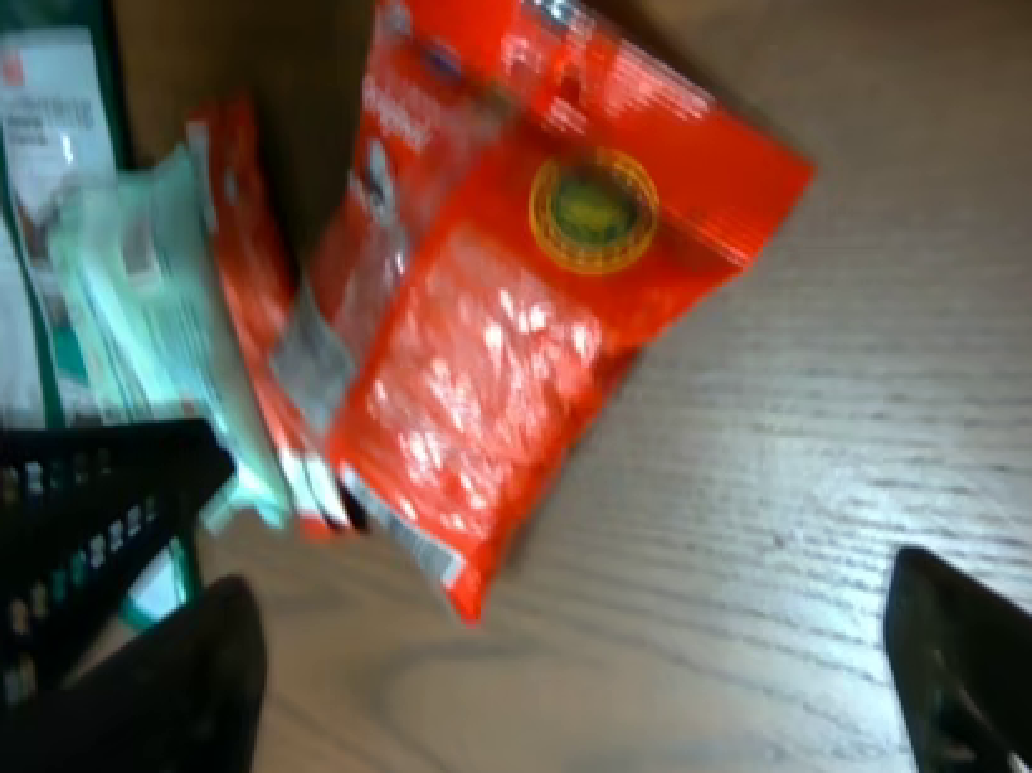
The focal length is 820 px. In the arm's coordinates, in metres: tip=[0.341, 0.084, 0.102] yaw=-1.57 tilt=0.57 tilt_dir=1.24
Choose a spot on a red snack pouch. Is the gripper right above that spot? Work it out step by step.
Red snack pouch: pixel (570, 195)
Where the gripper would land: (811, 379)
Offset right in the picture ~ -0.050 m
Offset up in the picture ~ 0.042 m
Picture right, in the arm's axes = (cos(yaw), sin(yaw)) = (cos(-1.57), sin(-1.57)) = (0.001, -1.000)
Picture up, in the arm's axes = (-sin(yaw), cos(yaw)) = (1.000, 0.001)
Move = offset right * picture right + offset up * picture up = -0.050 * (0.001, -1.000) + 0.042 * (1.000, 0.001) = (0.042, 0.050) m
New position = tip + move = (0.341, 0.084) + (0.042, 0.050) = (0.383, 0.134) m
Distance to move = sqrt(0.042**2 + 0.050**2) = 0.065 m
Lined up (within 0.02 m)? 0.065 >= 0.02, so no
